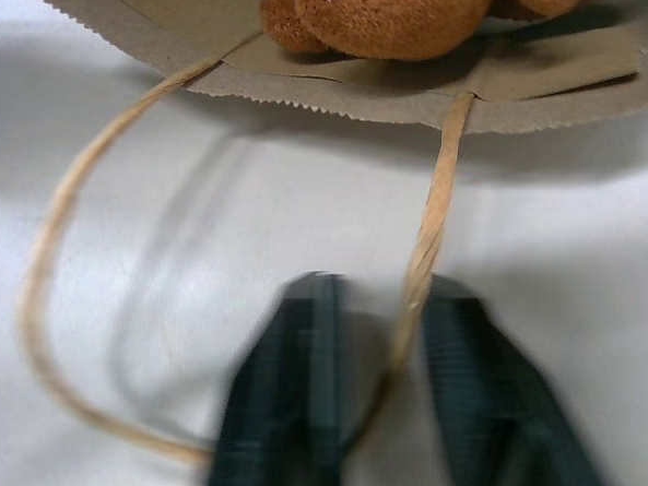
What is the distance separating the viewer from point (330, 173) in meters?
0.127

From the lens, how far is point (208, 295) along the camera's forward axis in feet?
0.366

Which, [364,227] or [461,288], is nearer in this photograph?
[461,288]

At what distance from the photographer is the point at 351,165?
12.7 centimetres

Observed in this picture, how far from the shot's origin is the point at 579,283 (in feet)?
0.344

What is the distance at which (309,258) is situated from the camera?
0.114 metres

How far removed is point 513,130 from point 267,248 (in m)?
0.068

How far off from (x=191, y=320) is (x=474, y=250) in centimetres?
7.4

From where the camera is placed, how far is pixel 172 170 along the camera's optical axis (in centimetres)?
13.1

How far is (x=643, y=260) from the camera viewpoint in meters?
0.106

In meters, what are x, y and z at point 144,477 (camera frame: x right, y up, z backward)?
(-0.038, -0.050, -0.090)

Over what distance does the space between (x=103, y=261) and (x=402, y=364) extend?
86 millimetres

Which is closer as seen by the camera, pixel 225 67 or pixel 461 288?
pixel 461 288

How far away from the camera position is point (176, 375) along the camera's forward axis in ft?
0.338

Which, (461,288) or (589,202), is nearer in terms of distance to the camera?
(461,288)

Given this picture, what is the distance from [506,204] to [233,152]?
8.2 centimetres

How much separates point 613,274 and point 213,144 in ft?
0.386

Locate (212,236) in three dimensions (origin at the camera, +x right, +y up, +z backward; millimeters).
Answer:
(-31, 2, -120)

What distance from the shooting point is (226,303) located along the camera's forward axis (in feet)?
0.362

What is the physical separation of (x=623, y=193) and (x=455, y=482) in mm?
91

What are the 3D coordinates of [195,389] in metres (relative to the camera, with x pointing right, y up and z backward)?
(-0.030, -0.034, -0.100)
